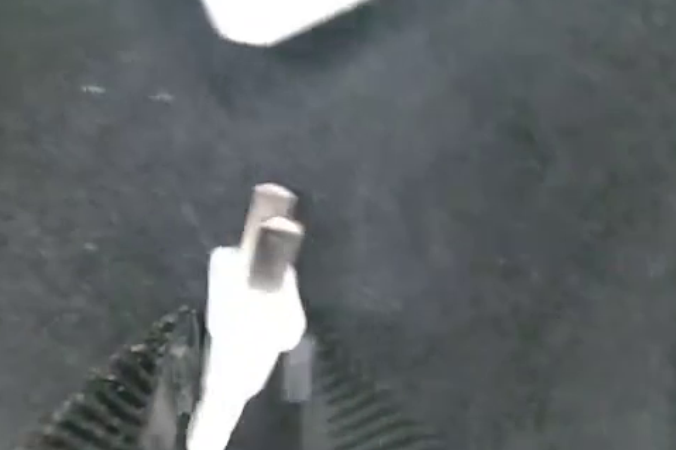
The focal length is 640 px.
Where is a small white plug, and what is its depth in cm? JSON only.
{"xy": [256, 311], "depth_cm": 11.1}
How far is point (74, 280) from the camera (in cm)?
11.3
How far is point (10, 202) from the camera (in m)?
0.107
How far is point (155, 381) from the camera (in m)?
0.104
